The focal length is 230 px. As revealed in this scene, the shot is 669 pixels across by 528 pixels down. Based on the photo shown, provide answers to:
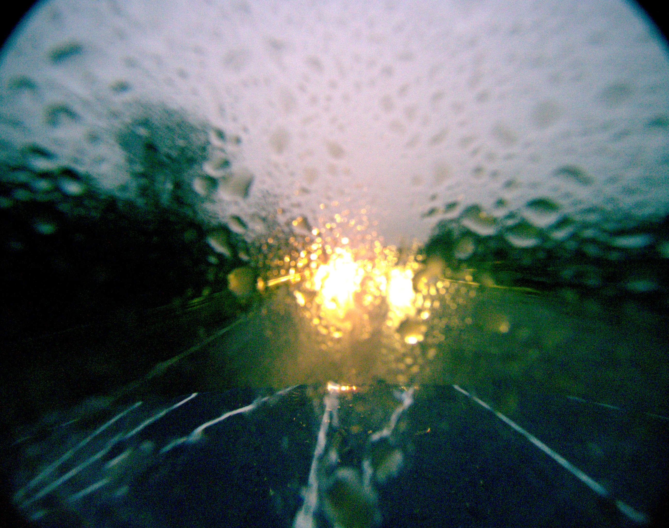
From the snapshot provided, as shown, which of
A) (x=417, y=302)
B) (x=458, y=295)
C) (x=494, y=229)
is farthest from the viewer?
(x=494, y=229)

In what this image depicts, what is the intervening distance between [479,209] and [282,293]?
66385 mm

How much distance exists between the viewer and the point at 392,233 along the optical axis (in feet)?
10.3

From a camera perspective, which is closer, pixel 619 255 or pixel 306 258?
pixel 306 258

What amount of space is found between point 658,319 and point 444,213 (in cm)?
6691

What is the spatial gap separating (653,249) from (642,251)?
2.06 metres

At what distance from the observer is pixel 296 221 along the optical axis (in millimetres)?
74515

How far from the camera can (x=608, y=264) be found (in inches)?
340

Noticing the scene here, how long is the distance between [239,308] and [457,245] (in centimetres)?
7306

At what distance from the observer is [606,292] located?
9.10 m

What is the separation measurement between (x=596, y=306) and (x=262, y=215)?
55342 mm

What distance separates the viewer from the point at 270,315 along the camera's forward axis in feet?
26.2

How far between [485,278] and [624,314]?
29.5 ft

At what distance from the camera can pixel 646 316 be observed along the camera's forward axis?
638 centimetres

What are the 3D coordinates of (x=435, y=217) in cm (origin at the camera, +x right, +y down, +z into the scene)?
(2883, -1416, 6770)

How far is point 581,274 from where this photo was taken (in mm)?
10147

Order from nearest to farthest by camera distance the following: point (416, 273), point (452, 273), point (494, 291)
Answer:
point (494, 291) → point (452, 273) → point (416, 273)

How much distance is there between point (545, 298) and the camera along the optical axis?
33.0ft

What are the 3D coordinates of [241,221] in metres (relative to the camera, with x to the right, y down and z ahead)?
(-30.47, -14.52, 76.21)

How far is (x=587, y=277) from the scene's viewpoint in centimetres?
919

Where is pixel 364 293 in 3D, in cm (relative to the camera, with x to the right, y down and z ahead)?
(154, 145, 1276)

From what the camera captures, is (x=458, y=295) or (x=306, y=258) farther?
(x=306, y=258)

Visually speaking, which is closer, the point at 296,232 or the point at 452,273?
the point at 452,273
